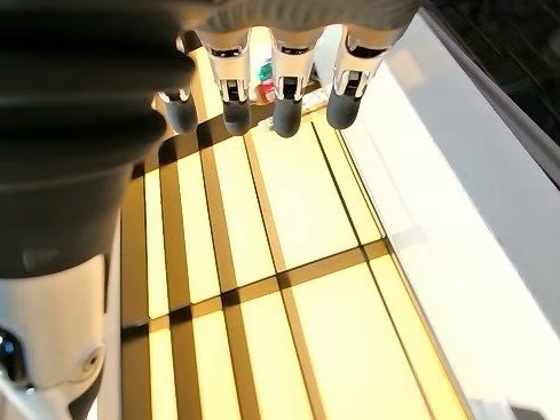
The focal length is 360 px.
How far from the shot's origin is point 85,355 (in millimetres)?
87

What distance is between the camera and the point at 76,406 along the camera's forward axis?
0.317 feet

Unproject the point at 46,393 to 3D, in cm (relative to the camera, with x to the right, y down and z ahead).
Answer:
(-5.9, 4.6, 8.4)

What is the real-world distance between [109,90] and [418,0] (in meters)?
0.075

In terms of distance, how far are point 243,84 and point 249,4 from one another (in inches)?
3.03

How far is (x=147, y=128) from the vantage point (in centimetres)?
6.5

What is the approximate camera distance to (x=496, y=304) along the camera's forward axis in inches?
10.91

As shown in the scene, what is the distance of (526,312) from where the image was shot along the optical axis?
232 millimetres

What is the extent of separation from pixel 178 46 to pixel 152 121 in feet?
0.048

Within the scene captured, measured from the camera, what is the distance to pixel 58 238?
0.190ft

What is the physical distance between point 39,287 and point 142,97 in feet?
0.129

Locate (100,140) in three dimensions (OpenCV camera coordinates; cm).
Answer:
(-2.8, -1.1, 5.5)

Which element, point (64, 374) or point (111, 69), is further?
point (64, 374)

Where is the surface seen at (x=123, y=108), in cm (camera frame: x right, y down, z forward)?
(-2.6, -1.7, 5.8)

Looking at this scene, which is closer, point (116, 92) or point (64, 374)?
point (116, 92)

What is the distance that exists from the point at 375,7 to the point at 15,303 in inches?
3.93

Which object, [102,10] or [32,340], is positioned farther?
[32,340]

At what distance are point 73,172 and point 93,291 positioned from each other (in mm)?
35

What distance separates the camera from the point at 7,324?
0.064 meters

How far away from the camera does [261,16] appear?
3.40 inches

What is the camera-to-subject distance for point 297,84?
6.38 inches
